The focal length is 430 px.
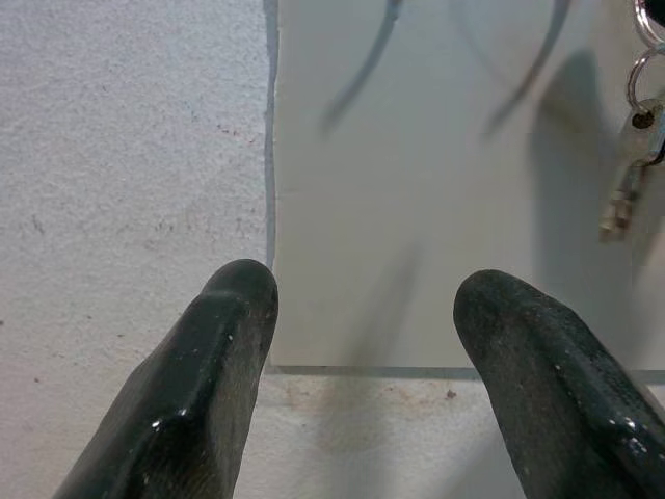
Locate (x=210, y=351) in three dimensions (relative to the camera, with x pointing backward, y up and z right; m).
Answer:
(-0.064, -0.016, -0.019)

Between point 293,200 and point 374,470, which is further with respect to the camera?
point 374,470

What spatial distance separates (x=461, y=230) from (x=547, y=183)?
0.041 m

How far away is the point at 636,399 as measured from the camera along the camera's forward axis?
59mm

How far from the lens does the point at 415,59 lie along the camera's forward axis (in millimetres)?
163

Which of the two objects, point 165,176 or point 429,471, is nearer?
point 165,176

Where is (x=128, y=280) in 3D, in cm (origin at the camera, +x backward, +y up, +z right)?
(-19.2, -1.4, -9.4)

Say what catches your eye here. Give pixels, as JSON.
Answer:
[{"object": "keys", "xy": [629, 178]}]

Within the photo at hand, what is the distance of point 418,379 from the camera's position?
0.721 feet

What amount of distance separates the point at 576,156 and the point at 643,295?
82 millimetres

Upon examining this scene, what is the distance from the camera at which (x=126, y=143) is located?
0.562 ft

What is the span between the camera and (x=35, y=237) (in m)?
0.182

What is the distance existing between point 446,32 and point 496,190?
0.067 metres

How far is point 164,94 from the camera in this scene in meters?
0.165

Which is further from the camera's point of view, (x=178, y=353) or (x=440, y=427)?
(x=440, y=427)

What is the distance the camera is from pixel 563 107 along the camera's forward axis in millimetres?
173

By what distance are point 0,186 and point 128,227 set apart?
5.2cm

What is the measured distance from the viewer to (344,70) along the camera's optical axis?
6.42 inches
